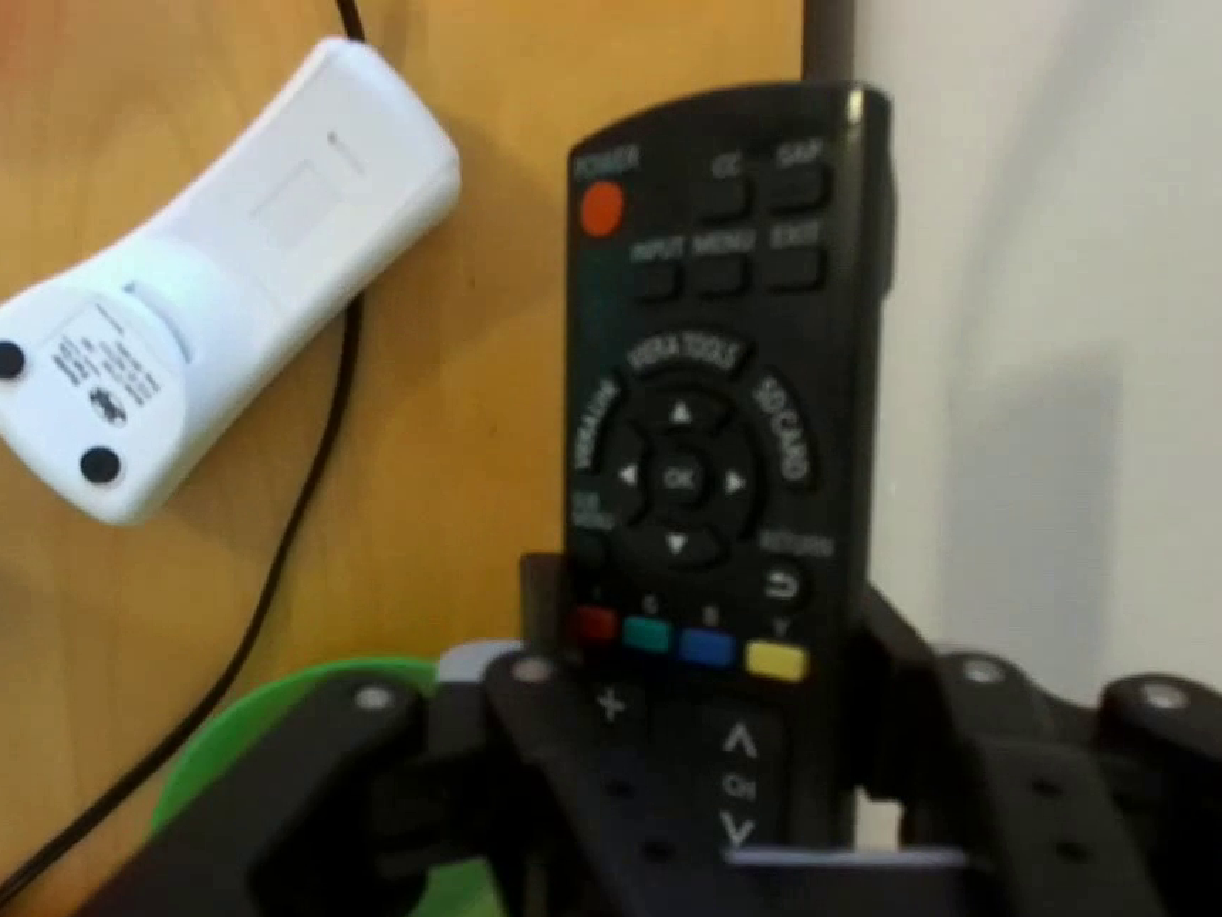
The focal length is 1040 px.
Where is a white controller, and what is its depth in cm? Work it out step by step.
Pixel: (117, 364)
Opposite edges: (17, 453), (434, 118)
Size in pixels = √((434 - 17)² + (453 - 118)²) = 535 px
Actual size ≈ 13.1 cm
Depth = focal length · actual size / size in pixels = 1040 · 13.1 / 535 = 25.5 cm
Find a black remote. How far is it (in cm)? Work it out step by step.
Pixel: (729, 189)
Opposite edges: (565, 461), (871, 466)
Size in pixels = √((871 - 565)² + (466 - 461)²) = 306 px
Actual size ≈ 4.4 cm
Depth = focal length · actual size / size in pixels = 1040 · 4.4 / 306 = 15.0 cm
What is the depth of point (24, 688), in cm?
30.4
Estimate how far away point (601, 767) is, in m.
0.10
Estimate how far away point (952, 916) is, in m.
0.09
